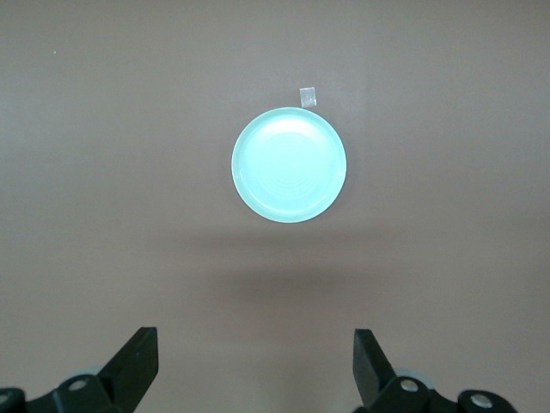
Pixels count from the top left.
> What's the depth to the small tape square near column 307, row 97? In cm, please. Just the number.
53.0
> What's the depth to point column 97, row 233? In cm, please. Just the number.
58.5
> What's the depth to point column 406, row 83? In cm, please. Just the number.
51.8
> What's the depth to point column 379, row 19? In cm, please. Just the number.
50.4
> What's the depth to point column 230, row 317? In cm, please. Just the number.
59.8
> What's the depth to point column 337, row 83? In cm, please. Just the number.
52.3
